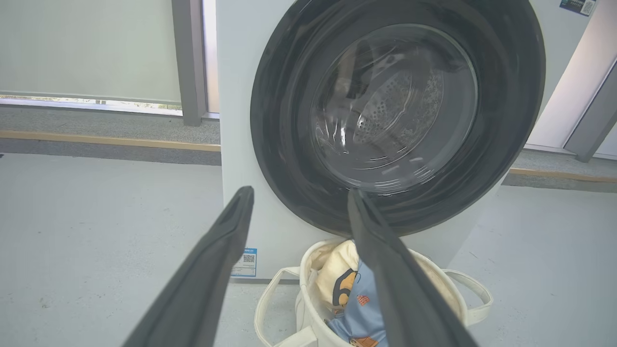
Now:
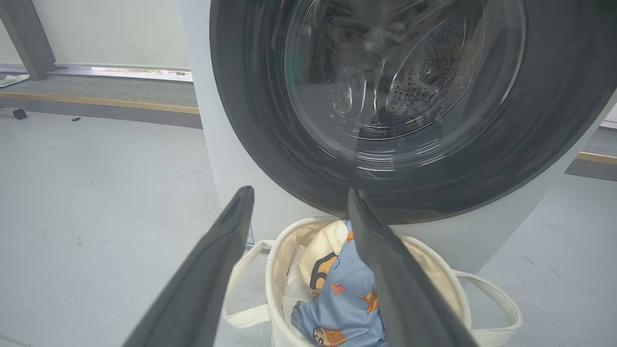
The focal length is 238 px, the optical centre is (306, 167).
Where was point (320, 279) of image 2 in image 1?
[342, 295]
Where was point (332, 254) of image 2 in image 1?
[350, 270]
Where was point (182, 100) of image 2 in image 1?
[136, 132]
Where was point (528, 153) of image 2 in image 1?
[483, 175]
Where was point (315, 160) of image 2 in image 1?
[329, 191]
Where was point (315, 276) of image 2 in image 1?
[337, 293]
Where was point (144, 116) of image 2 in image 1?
[87, 150]
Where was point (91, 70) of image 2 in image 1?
[13, 99]
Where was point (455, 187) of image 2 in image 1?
[437, 204]
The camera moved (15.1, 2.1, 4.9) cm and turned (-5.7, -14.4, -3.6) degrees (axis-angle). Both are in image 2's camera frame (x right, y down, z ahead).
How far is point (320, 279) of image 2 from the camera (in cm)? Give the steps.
In image 1: (342, 295)
Lens distortion: small
Corrected for the turn = (342, 295) rotated by (5.7, 14.4, 3.6) degrees = (396, 277)
Parallax in x = 396 - 320 = 76 px
Pixels from centre = 396 - 306 = 90 px
Depth = (focal length × move right - pixels from centre × move ahead) / parallax = (238 × 15.1 - 90 × 4.9) / 76 = (3593.8 - 441) / 76 = 3152.8 / 76 = 41.5 cm
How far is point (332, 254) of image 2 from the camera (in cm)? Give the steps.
In image 1: (350, 270)
Lens distortion: small
Corrected for the turn = (350, 270) rotated by (5.7, 14.4, 3.6) degrees = (407, 254)
Parallax in x = 407 - 332 = 75 px
Pixels from centre = 407 - 306 = 101 px
Depth = (focal length × move right - pixels from centre × move ahead) / parallax = (238 × 15.1 - 101 × 4.9) / 75 = (3593.8 - 494.9) / 75 = 3098.9 / 75 = 41.3 cm
